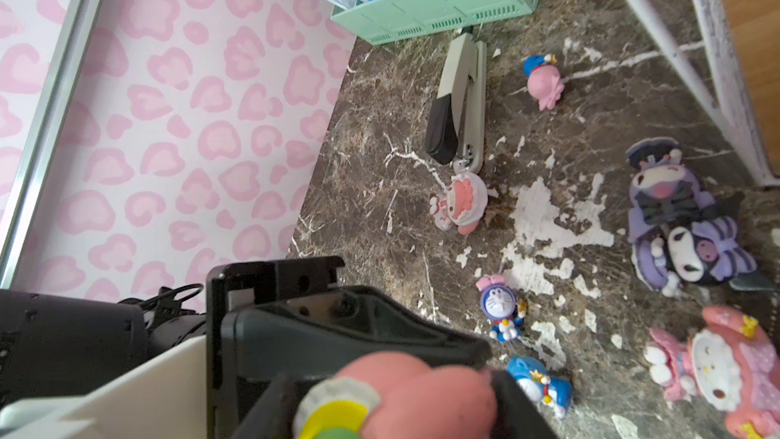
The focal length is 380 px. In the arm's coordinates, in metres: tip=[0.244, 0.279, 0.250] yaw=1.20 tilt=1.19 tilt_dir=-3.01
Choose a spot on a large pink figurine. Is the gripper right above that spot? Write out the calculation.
Large pink figurine: pixel (718, 372)
Spot straight below the gripper: (393, 394)
Gap right in the picture ≈ 0.023 m
Gap up in the picture ≈ 0.011 m
Picture right, in the arm's axes = (cos(yaw), sin(yaw)) = (cos(1.20), sin(1.20)) = (0.362, 0.932)
Picture up, in the arm's axes = (-sin(yaw), cos(yaw)) = (-0.932, 0.362)
Move = gap right × picture right + gap up × picture up = 0.023 × (0.362, 0.932) + 0.011 × (-0.932, 0.362) = (-0.002, 0.025) m
New position = tip + move = (0.244, 0.279) + (-0.002, 0.025) = (0.242, 0.304) m
Length of the move = √((-0.002)² + 0.025²) = 0.025 m
Lined up (within 0.02 m)? 0.025 ≥ 0.02, so no
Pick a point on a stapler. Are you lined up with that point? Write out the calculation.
Stapler: pixel (460, 105)
Spot straight below the gripper: (393, 394)
Gap right in the picture ≈ -0.123 m (measured in the arm's xy plane; from this camera angle, the point appears right of the landing spot)
Gap up in the picture ≈ 0.254 m
Picture right, in the arm's axes = (cos(yaw), sin(yaw)) = (cos(1.20), sin(1.20)) = (0.362, 0.932)
Picture up, in the arm's axes = (-sin(yaw), cos(yaw)) = (-0.932, 0.362)
Move = gap right × picture right + gap up × picture up = -0.123 × (0.362, 0.932) + 0.254 × (-0.932, 0.362) = (-0.281, -0.023) m
New position = tip + move = (0.244, 0.279) + (-0.281, -0.023) = (-0.037, 0.256) m
Length of the move = √((-0.281)² + (-0.023)²) = 0.282 m
Lined up (within 0.02 m)? 0.282 ≥ 0.02, so no
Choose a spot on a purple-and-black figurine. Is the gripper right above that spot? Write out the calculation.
Purple-and-black figurine: pixel (658, 188)
Spot straight below the gripper: (393, 394)
Gap right in the picture ≈ 0.022 m
Gap up in the picture ≈ 0.111 m
Picture right, in the arm's axes = (cos(yaw), sin(yaw)) = (cos(1.20), sin(1.20)) = (0.362, 0.932)
Picture up, in the arm's axes = (-sin(yaw), cos(yaw)) = (-0.932, 0.362)
Move = gap right × picture right + gap up × picture up = 0.022 × (0.362, 0.932) + 0.111 × (-0.932, 0.362) = (-0.095, 0.061) m
New position = tip + move = (0.244, 0.279) + (-0.095, 0.061) = (0.149, 0.340) m
Length of the move = √((-0.095)² + 0.061²) = 0.113 m
Lined up (within 0.02 m)? 0.113 ≥ 0.02, so no
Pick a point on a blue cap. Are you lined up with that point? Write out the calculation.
Blue cap: pixel (536, 62)
Spot straight below the gripper: (393, 394)
Gap right in the picture ≈ -0.039 m (measured in the arm's xy plane; from this camera angle, the point appears right of the landing spot)
Gap up in the picture ≈ 0.256 m
Picture right, in the arm's axes = (cos(yaw), sin(yaw)) = (cos(1.20), sin(1.20)) = (0.362, 0.932)
Picture up, in the arm's axes = (-sin(yaw), cos(yaw)) = (-0.932, 0.362)
Move = gap right × picture right + gap up × picture up = -0.039 × (0.362, 0.932) + 0.256 × (-0.932, 0.362) = (-0.253, 0.056) m
New position = tip + move = (0.244, 0.279) + (-0.253, 0.056) = (-0.009, 0.335) m
Length of the move = √((-0.253)² + 0.056²) = 0.259 m
Lined up (within 0.02 m)? 0.259 ≥ 0.02, so no
